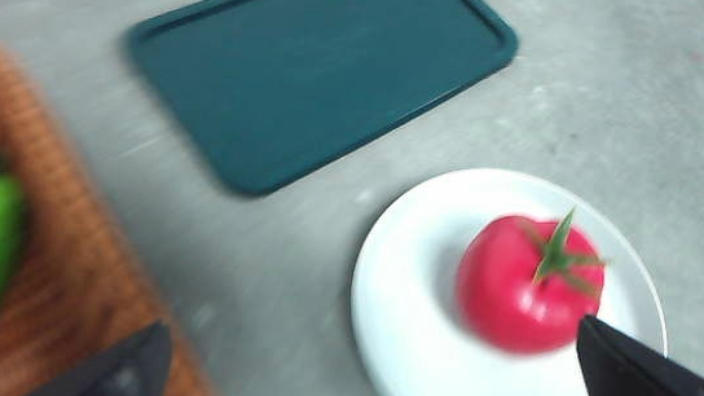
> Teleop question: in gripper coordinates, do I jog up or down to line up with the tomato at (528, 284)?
down
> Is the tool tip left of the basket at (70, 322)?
No.
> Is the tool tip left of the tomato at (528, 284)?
Yes.
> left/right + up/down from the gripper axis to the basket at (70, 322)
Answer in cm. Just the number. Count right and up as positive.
-16.2, -10.1
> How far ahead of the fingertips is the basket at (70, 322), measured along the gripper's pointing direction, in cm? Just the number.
16.2
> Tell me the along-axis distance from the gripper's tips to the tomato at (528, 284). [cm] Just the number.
15.9
